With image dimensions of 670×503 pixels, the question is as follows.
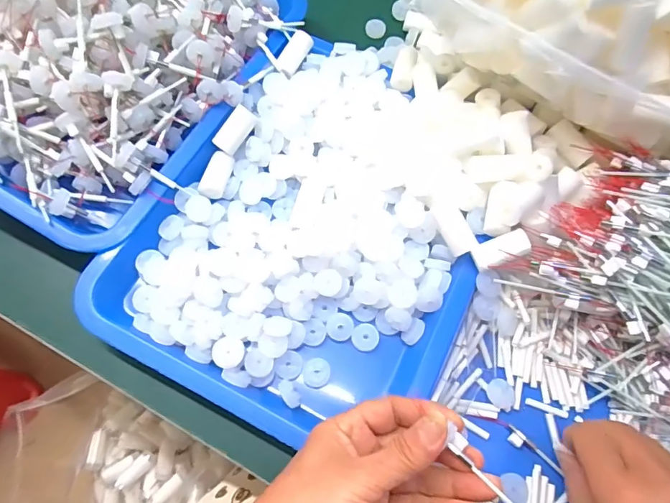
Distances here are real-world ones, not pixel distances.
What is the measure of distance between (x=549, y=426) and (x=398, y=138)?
25.1 centimetres

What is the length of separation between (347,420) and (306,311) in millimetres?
102

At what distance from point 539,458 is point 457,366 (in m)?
0.083

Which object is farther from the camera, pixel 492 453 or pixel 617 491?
pixel 492 453

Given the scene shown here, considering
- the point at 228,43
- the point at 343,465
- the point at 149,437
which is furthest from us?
the point at 149,437

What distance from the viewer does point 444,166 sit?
0.369 meters

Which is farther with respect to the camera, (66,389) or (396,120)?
(66,389)

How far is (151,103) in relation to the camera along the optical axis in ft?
1.193

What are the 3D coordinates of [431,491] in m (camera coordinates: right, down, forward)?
(0.055, 0.135, 0.258)

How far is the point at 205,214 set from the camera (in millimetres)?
368

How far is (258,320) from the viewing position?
13.09 inches

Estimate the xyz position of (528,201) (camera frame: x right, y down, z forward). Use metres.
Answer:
(0.144, -0.037, 0.338)

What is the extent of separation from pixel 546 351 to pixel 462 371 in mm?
66

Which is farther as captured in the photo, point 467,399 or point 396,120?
point 396,120

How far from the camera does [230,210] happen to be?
0.374 metres

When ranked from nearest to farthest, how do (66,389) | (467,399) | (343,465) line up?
(343,465) → (467,399) → (66,389)

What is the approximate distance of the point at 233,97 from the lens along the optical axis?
1.264 feet

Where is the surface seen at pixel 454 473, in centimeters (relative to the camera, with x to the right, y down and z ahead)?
(6.7, 12.4, 25.4)

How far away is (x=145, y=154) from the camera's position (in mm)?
367

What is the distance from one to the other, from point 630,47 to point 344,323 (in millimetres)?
269

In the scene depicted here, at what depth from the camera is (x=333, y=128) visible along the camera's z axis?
394 mm

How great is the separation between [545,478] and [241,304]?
247 millimetres

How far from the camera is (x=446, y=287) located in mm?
346
